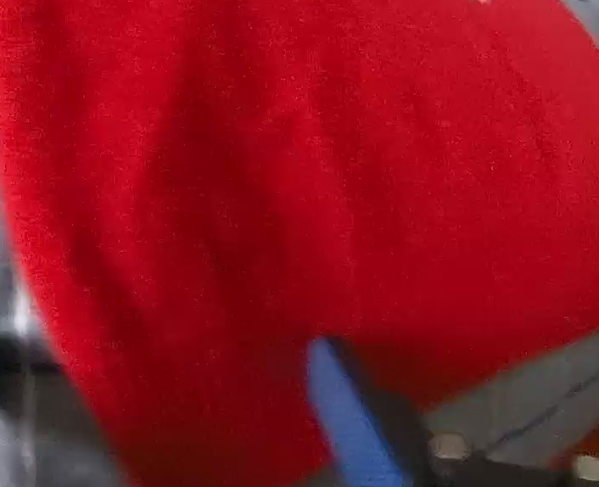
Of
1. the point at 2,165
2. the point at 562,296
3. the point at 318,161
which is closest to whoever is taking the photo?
the point at 2,165

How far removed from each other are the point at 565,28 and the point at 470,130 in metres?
0.183

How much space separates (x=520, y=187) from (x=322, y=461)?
0.345 feet

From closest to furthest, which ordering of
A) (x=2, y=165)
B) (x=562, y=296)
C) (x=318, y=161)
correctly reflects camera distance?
1. (x=2, y=165)
2. (x=318, y=161)
3. (x=562, y=296)

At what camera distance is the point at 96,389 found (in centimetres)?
9.1

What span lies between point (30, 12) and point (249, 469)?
117 mm

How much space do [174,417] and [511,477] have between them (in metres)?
0.065

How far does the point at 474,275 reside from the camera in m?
0.143

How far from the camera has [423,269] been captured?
13.5 centimetres

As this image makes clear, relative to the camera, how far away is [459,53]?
174mm

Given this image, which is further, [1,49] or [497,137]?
[497,137]

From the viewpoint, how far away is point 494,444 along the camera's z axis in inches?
6.09

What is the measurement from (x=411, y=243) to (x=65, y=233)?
0.084m

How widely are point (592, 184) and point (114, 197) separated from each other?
0.601 ft

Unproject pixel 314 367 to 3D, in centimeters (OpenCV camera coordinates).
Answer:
(0.4, 2.7, 11.2)

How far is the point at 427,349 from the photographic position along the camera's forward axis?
0.133 meters

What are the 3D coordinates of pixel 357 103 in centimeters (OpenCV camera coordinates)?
(1.7, -3.7, 13.8)

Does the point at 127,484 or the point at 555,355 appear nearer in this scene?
the point at 127,484

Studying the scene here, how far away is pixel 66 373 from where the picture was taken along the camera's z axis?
93mm

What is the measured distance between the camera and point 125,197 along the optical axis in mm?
101

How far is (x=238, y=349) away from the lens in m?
0.108

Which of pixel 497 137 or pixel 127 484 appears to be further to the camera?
pixel 497 137

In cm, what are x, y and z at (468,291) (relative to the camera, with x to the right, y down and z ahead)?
(4.8, 1.4, 14.2)
